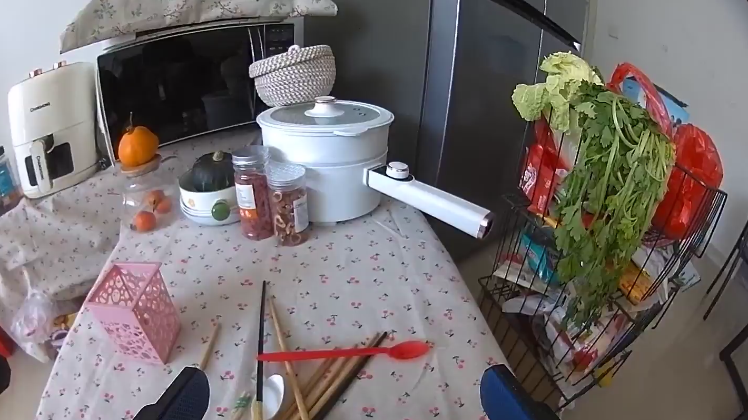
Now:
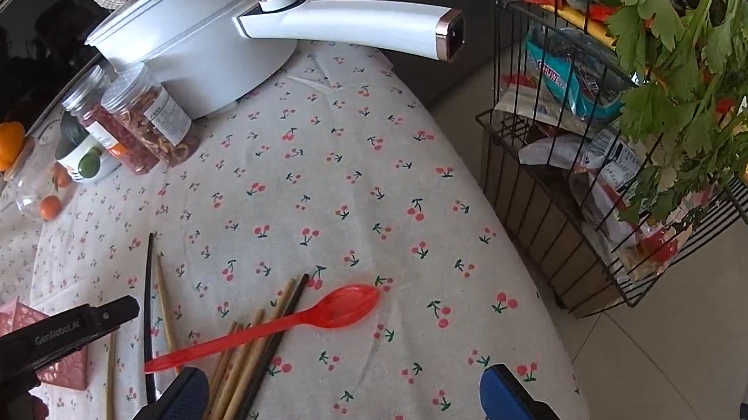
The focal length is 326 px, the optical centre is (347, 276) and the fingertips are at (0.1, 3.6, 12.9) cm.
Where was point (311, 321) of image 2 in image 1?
[387, 353]
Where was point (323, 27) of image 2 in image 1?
[417, 199]
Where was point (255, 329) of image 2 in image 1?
[352, 350]
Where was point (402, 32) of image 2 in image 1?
[460, 217]
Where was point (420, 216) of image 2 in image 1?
[450, 317]
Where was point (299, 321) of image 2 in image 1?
[380, 351]
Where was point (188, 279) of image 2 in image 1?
[297, 317]
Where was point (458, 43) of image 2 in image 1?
[487, 231]
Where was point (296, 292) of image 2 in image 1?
[379, 339]
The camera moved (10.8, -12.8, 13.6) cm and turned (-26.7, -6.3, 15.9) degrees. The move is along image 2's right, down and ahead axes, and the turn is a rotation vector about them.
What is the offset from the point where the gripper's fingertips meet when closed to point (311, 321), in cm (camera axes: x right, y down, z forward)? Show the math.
Match in image 1: (387, 353)
Lens distortion: small
Without the rotation = (387, 353) rotated by (26.7, 6.3, -15.9) degrees = (423, 180)
Parallax in y = 180 - 321 = -141 px
Pixels from centre = 180 - 276 = -96 px
Depth = (focal length × move down - pixels from centre × move ahead) / parallax = (326 × (-12.8) - (-96) × 13.6) / (-141) = (-4172.8 - (-1305.6)) / (-141) = -2867.2 / (-141) = 20.3 cm
Right of the camera = (x - centre x) × depth / focal length = (311 - 347) × 20.3 / 326 = -2.2 cm
Down from the camera = (y - centre y) × depth / focal length = (321 - 276) × 20.3 / 326 = 2.8 cm
Offset = (right, down, depth) - fingertips = (-2.2, 2.8, 20.3) - (0.1, 3.6, 12.9) = (-2.3, -0.8, 7.4) cm
Between the fingers? no
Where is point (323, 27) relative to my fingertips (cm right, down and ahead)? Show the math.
Match in image 1: (417, 199)
Lens distortion: too large to triangulate
Depth by eye ≈ 20.0 cm
Right of the camera ≈ -1.9 cm
Down from the camera ≈ -19.6 cm
Offset = (right, down, depth) - fingertips = (-1.9, -19.6, 20.0) - (0.1, 3.6, 12.9) = (-2.0, -23.2, 7.1) cm
Between the fingers? no
